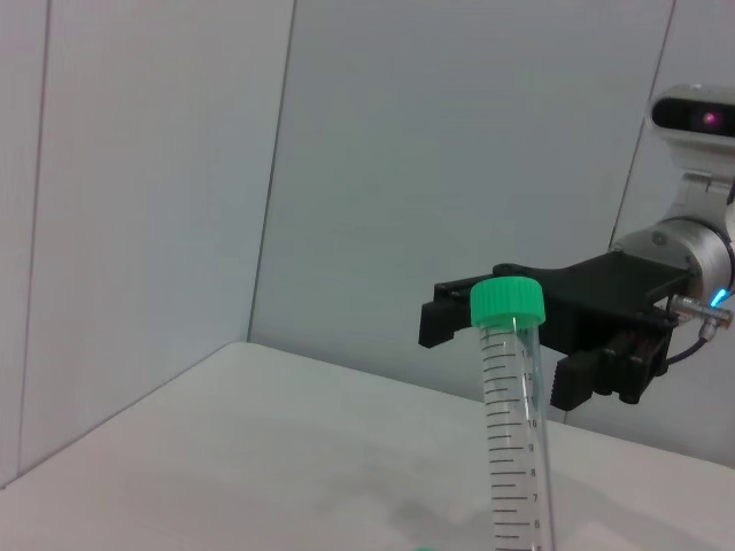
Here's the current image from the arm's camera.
Distance of the point at (373, 512) from the lens?
A: 112 centimetres
B: 53 centimetres
B
Which is nearest the camera out of the point at (49, 383) and the point at (632, 195)?
A: the point at (49, 383)
B: the point at (632, 195)
A
Give me the direct distance from the point at (364, 480) to the point at (632, 195).
A: 41 centimetres
B: 171 centimetres
C: 84 centimetres
D: 348 centimetres
A
Estimate the real-world distance between the point at (373, 512) and the point at (49, 383).
A: 25 centimetres
B: 16 centimetres
A
What is the range offset of the point at (340, 130) behind the point at (121, 280)?
A: 23 centimetres
B: 13 centimetres
A
Next, the distance between the point at (340, 130) and the point at (346, 334).
A: 13 centimetres
B: 24 centimetres
B
